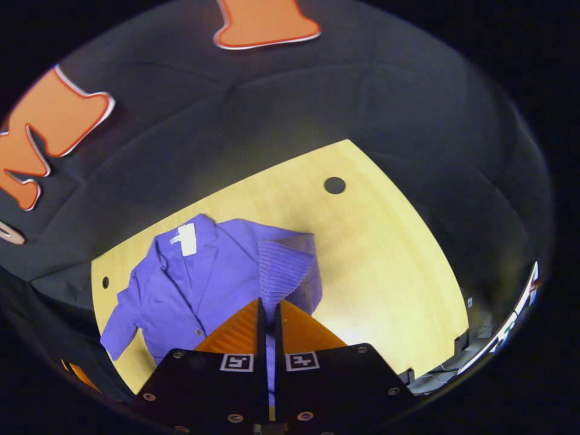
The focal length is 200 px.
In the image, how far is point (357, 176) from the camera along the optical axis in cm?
47.7

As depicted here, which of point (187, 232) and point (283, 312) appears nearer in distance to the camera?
point (283, 312)

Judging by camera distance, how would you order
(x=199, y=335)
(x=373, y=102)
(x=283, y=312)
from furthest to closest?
(x=373, y=102), (x=199, y=335), (x=283, y=312)

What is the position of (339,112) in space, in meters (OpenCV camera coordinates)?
(0.125, -0.276, 0.381)

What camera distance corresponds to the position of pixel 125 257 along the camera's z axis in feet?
1.55

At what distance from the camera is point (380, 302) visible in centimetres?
31.9

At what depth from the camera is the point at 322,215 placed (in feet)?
1.44

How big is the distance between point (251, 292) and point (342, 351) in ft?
1.07

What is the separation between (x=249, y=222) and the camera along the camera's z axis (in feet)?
1.48

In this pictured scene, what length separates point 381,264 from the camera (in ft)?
1.17

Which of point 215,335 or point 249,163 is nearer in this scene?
point 215,335

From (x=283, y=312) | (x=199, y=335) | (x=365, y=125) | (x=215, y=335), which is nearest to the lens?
(x=215, y=335)

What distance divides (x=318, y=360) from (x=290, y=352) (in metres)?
0.02

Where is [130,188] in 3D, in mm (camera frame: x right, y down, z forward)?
(-333, -75, 304)

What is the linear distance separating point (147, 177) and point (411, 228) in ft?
1.92

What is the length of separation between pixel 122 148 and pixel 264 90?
0.851 feet

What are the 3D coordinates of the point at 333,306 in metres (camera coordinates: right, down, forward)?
(0.090, 0.193, 0.334)

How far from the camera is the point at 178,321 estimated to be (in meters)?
0.33

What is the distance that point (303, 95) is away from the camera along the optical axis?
29.6cm

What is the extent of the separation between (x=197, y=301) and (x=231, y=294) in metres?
0.09

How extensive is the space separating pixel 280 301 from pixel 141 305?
1.647 ft

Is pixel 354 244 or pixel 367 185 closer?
pixel 354 244

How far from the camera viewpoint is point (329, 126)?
1.422ft
